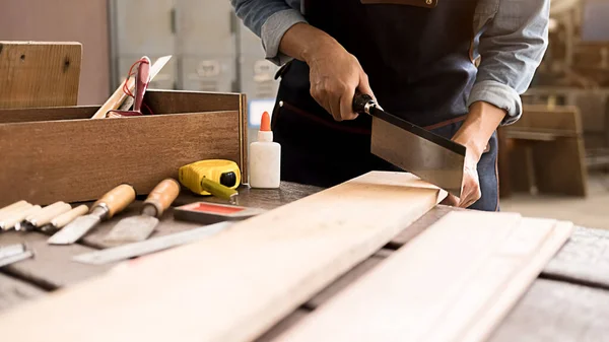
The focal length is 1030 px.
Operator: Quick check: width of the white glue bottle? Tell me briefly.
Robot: The width of the white glue bottle is 0.06 m.
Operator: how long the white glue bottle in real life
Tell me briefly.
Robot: The real-world length of the white glue bottle comes to approximately 0.14 m.
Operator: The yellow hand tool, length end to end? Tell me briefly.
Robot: The estimate for the length of the yellow hand tool is 0.11 m.
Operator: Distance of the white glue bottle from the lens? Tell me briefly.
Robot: The z-distance from the camera to the white glue bottle is 1.85 m.
